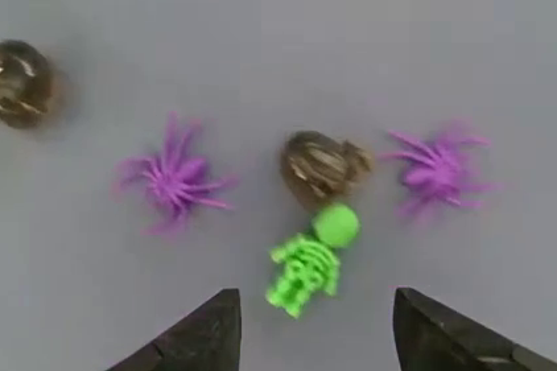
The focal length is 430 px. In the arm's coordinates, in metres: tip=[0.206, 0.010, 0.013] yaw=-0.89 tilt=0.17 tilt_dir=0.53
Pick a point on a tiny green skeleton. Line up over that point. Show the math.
Tiny green skeleton: pixel (306, 256)
Spot straight below the gripper: (314, 291)
Error right in the picture ~ -0.003 m
Error up in the picture ~ 0.010 m
Picture right, in the arm's axes = (cos(yaw), sin(yaw)) = (cos(-0.89), sin(-0.89)) = (0.629, -0.777)
Picture up, in the arm's axes = (-sin(yaw), cos(yaw)) = (0.777, 0.629)
Move = error right * picture right + error up * picture up = -0.003 * (0.629, -0.777) + 0.010 * (0.777, 0.629) = (0.006, 0.009) m
Target = tip + move = (0.206, 0.010) + (0.006, 0.009) = (0.212, 0.019) m
Distance to move = sqrt(0.006**2 + 0.009**2) = 0.011 m
Lined up already (within 0.02 m)? 0.011 < 0.02, so yes
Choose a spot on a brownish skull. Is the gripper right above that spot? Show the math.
Brownish skull: pixel (5, 87)
Spot straight below the gripper: (314, 291)
Error right in the picture ~ -0.080 m
Error up in the picture ~ 0.056 m
Picture right, in the arm's axes = (cos(yaw), sin(yaw)) = (cos(-0.89), sin(-0.89)) = (0.629, -0.777)
Picture up, in the arm's axes = (-sin(yaw), cos(yaw)) = (0.777, 0.629)
Move = error right * picture right + error up * picture up = -0.080 * (0.629, -0.777) + 0.056 * (0.777, 0.629) = (-0.007, 0.097) m
Target = tip + move = (0.206, 0.010) + (-0.007, 0.097) = (0.199, 0.107) m
Distance to move = sqrt((-0.007)**2 + 0.097**2) = 0.097 m
Lined up (within 0.02 m)? 0.097 >= 0.02, so no
